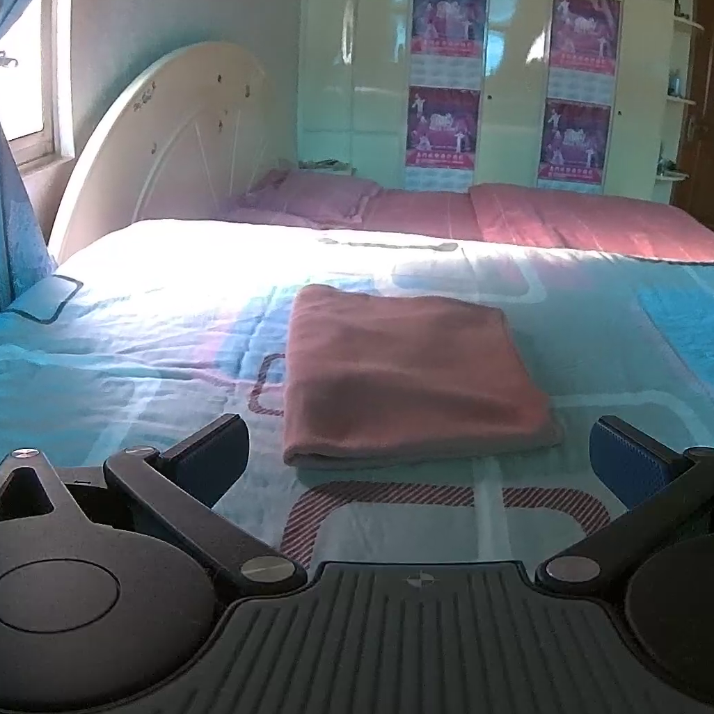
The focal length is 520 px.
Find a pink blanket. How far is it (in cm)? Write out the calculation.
Location: (387, 379)
Opposite edges: (287, 376), (529, 376)
Apparent size = 529 - 287 = 242 px
Real size ≈ 27.7 cm
Depth = focal length * real size / apparent size = 520 * 27.7 / 242 = 59.5 cm
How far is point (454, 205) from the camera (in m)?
2.173
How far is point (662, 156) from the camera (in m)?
3.199
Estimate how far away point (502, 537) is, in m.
0.399
